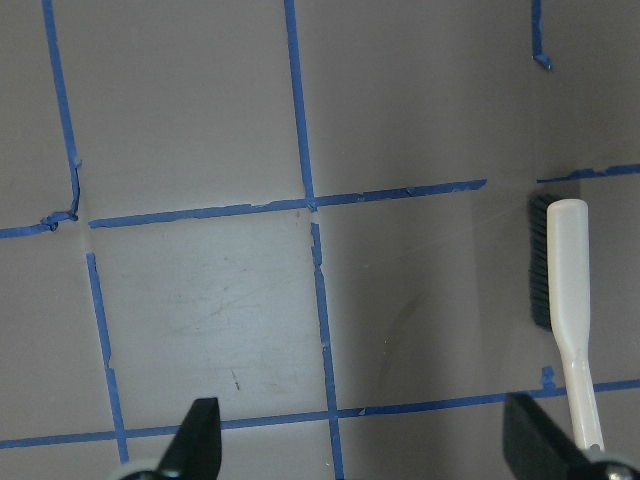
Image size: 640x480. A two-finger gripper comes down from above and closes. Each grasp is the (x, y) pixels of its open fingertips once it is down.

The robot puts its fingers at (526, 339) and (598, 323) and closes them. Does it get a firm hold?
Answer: Yes

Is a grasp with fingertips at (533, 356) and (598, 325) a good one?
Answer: Yes

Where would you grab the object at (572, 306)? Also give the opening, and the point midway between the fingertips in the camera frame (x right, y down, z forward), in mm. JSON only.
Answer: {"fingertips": [[527, 316], [592, 314]], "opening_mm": 67, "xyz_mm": [244, 76, 477]}

